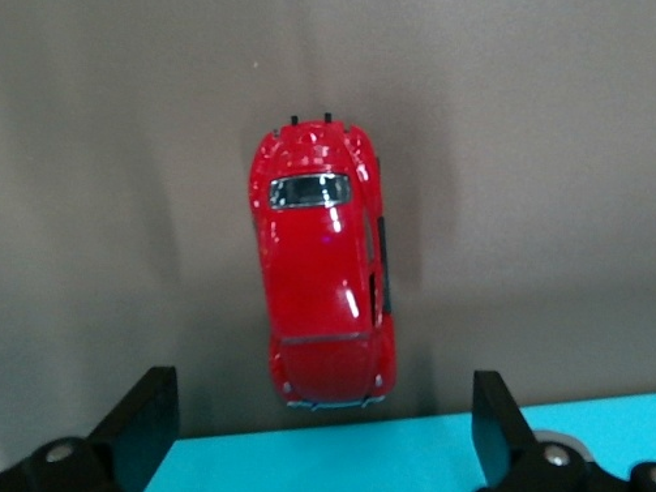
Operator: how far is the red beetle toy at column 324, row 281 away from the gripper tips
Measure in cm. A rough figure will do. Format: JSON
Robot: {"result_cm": 4}
